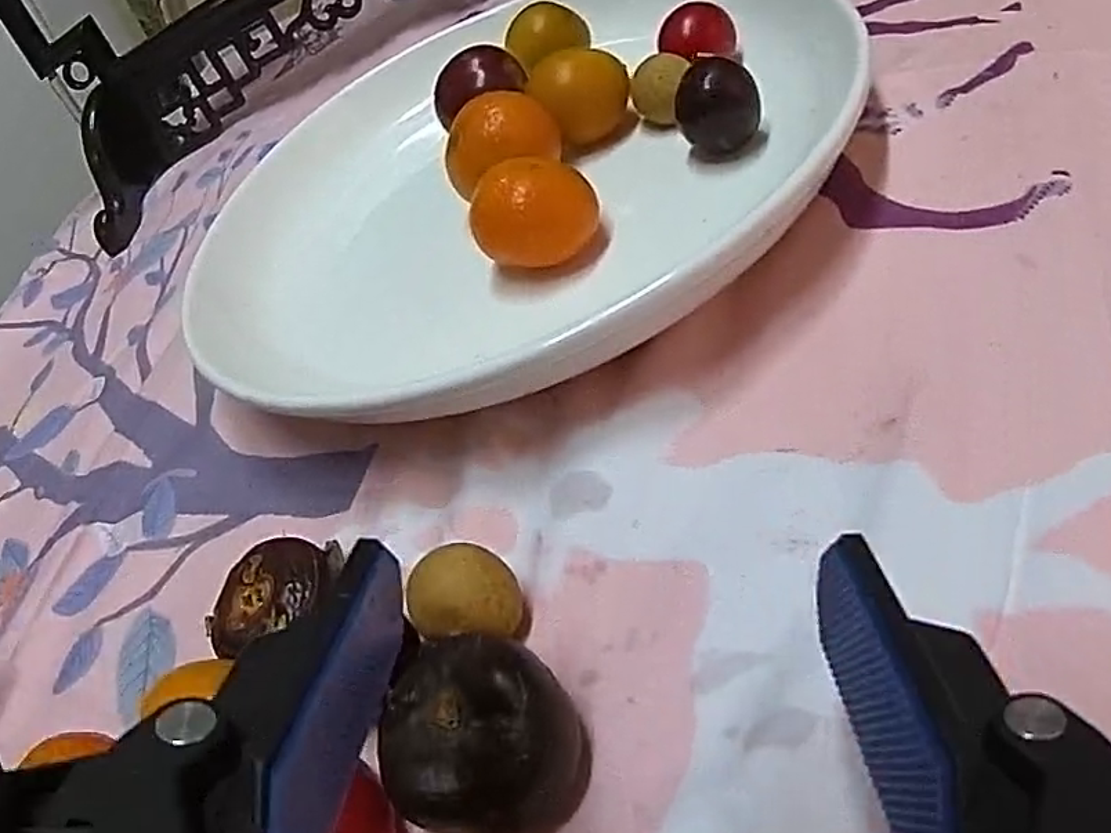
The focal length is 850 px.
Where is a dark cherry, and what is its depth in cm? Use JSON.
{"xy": [715, 107], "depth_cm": 25.4}
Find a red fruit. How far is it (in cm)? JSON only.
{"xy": [699, 32], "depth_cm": 29.8}
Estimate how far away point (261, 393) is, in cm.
21.8
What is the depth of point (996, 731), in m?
0.073
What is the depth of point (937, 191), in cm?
23.1
